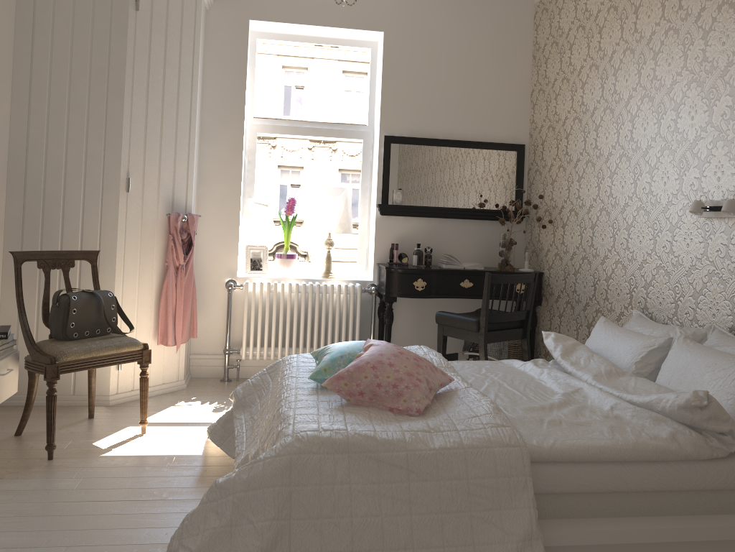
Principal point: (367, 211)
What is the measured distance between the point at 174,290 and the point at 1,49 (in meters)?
1.64

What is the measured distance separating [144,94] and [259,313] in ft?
5.16

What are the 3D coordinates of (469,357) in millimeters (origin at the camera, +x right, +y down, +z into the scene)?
(642, 919, 4006)

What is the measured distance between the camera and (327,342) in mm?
4342

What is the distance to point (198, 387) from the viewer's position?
4.07 meters

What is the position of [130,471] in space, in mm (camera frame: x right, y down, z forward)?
(-1013, 1111, 2713)

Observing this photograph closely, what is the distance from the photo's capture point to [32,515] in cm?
229

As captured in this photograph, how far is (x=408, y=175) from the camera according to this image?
4553 millimetres

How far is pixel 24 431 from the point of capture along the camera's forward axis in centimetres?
314

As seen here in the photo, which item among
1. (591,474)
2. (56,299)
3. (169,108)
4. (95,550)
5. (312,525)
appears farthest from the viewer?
(169,108)

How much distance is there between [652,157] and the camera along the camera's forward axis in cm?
315

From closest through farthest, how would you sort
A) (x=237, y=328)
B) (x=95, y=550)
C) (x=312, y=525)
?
(x=312, y=525), (x=95, y=550), (x=237, y=328)

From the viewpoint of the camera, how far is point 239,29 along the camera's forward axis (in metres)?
4.39

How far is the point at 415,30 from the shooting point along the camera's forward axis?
4577 mm

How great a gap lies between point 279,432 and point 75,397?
88.0 inches

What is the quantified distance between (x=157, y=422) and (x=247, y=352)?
3.18ft

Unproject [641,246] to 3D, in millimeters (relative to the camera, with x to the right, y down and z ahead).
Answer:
(1389, 172, 3212)

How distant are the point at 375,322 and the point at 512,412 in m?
2.30

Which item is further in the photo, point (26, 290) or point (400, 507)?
point (26, 290)

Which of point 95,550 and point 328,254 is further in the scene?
point 328,254

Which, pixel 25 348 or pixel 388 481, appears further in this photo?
pixel 25 348

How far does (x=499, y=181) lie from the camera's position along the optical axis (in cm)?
466

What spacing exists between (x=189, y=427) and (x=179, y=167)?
1.57 m
